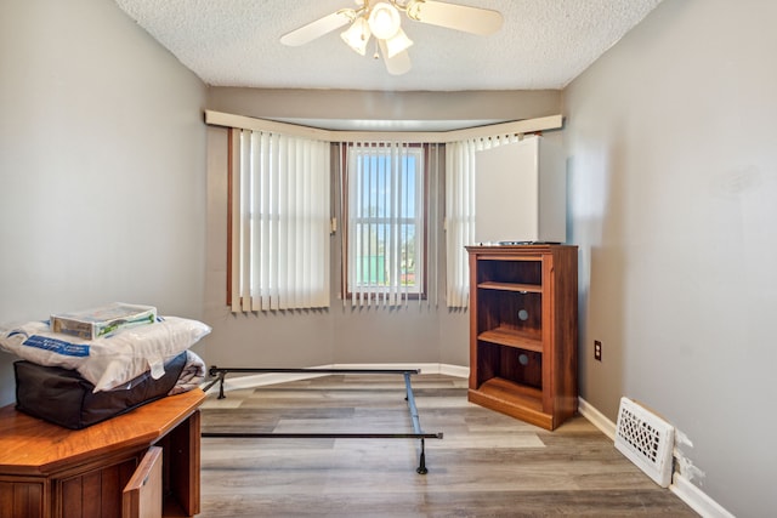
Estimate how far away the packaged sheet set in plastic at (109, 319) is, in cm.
110.8
